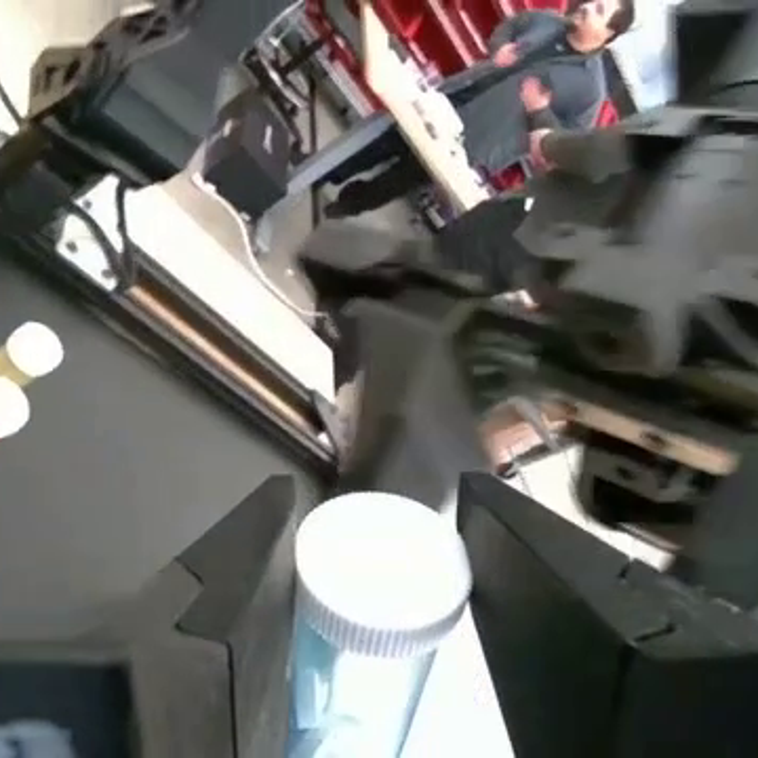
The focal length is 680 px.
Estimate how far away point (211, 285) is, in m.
0.645
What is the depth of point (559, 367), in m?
0.162
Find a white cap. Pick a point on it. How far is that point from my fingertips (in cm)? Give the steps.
Where the fingertips would meet: at (374, 499), depth: about 10.9 cm
White cap: at (382, 561), depth: about 9.7 cm
Forward = object depth - fingertip depth = 9.7 - 10.9 = -1.2 cm
Right of the fingertips: about 0.0 cm
Down from the fingertips: about 0.7 cm
Distance = sqrt(forward^2 + right^2 + down^2) = sqrt((-1.2)^2 + 0.0^2 + 0.7^2) = 1.4 cm
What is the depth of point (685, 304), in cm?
13.4
